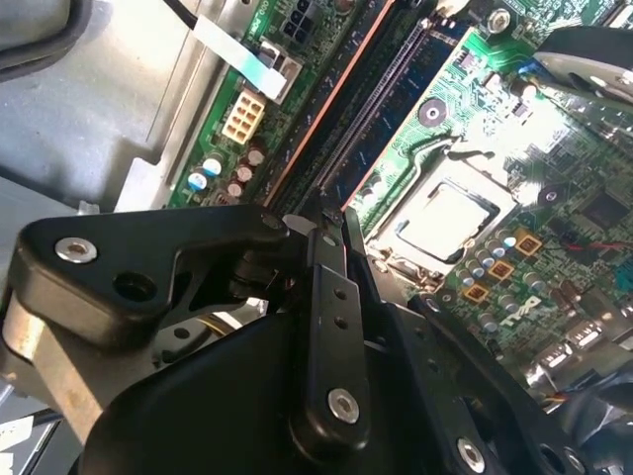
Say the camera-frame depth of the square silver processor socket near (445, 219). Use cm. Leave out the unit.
18.7
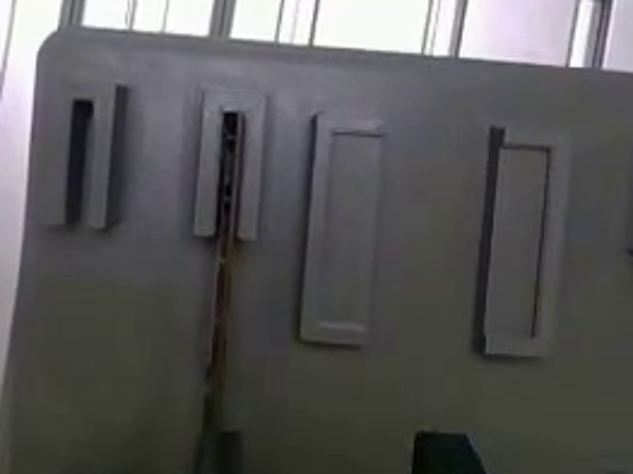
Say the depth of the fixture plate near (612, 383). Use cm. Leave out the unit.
26.1
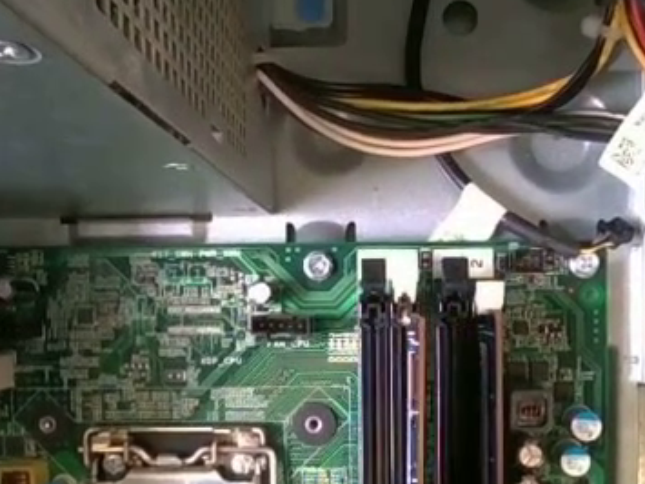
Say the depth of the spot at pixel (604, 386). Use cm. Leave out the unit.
19.0
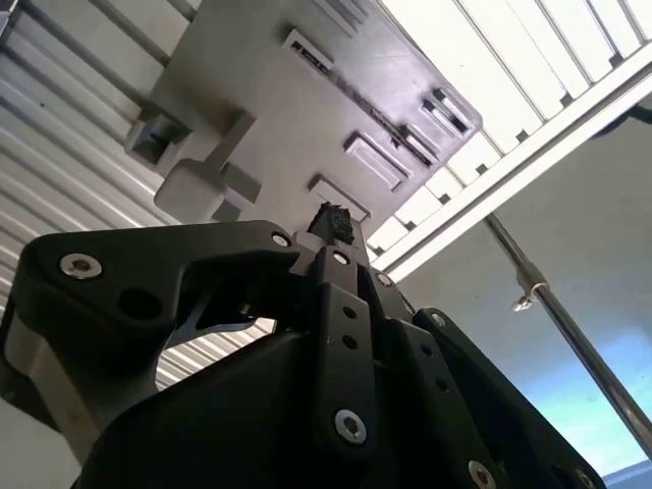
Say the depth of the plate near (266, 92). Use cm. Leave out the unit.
30.9
